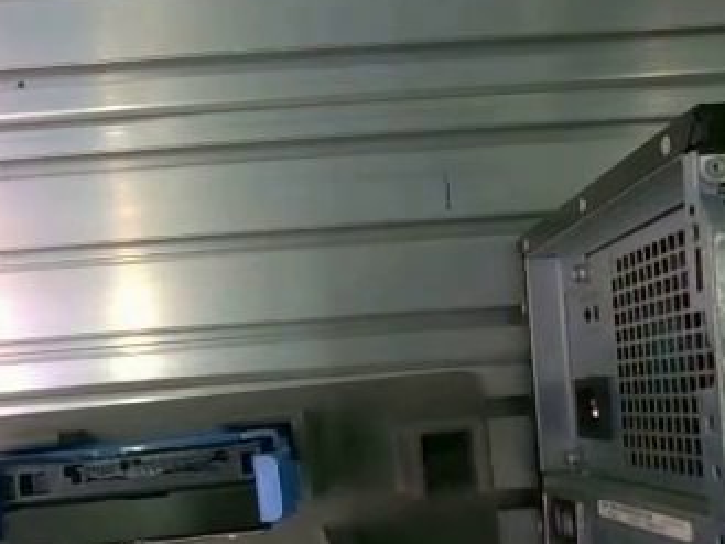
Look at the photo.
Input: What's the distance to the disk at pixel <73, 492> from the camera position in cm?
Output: 21.2 cm
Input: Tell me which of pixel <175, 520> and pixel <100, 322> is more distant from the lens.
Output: pixel <100, 322>
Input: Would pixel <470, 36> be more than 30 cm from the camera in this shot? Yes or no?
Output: yes
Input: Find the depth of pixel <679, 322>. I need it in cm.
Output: 26.6 cm
